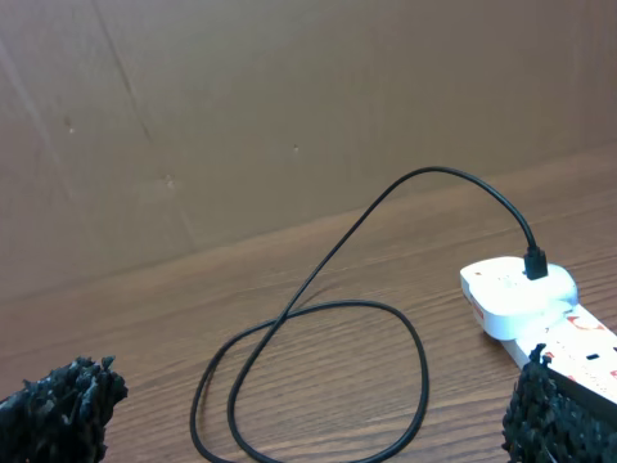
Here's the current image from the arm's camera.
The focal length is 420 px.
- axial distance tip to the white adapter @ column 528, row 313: 16.6 cm
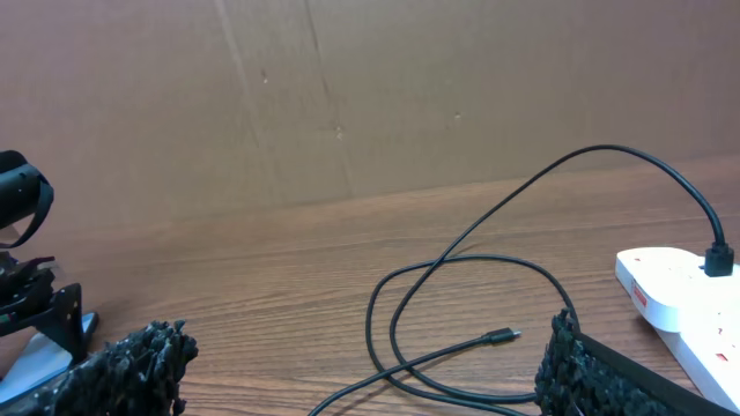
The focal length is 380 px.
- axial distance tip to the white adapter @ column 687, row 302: 13.0 cm
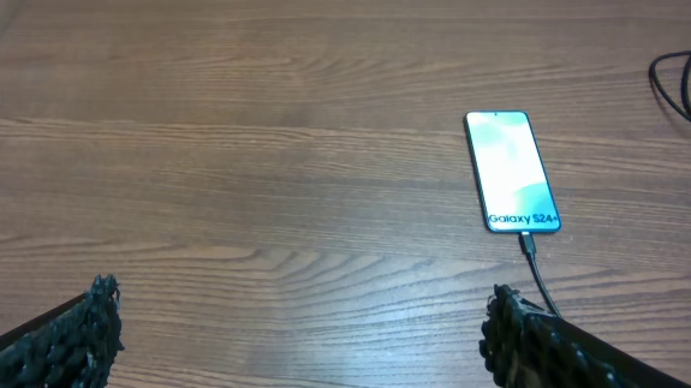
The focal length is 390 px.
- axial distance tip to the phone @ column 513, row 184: 31.2 cm
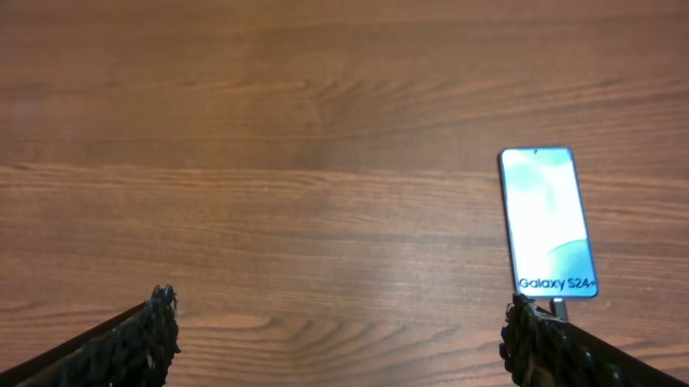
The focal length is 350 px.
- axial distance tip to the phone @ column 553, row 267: 20.5 cm
